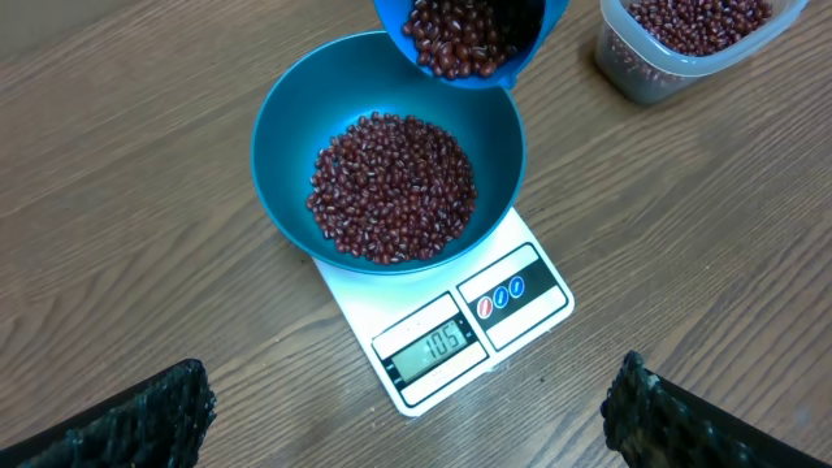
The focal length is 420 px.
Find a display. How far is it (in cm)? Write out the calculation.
Pixel: (437, 345)
Edges: (398, 371), (460, 331)
Size in the image = √((460 − 398)² + (371 − 331)²) = 74 px
Actual size ≈ 5.3 cm
Depth = focal length × actual size ÷ size in the image = 420 × 5.3 ÷ 74 = 30.1 cm
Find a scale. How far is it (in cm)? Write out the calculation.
Pixel: (443, 319)
Edges: (359, 342), (537, 242)
Size in the image = √((537 − 359)² + (342 − 242)²) = 204 px
Actual size ≈ 15.3 cm
Depth = focal length × actual size ÷ size in the image = 420 × 15.3 ÷ 204 = 31.5 cm
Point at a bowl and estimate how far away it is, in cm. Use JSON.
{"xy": [354, 78], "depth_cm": 30.9}
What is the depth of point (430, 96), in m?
0.32
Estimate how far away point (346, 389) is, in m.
0.31
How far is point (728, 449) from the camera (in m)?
0.06
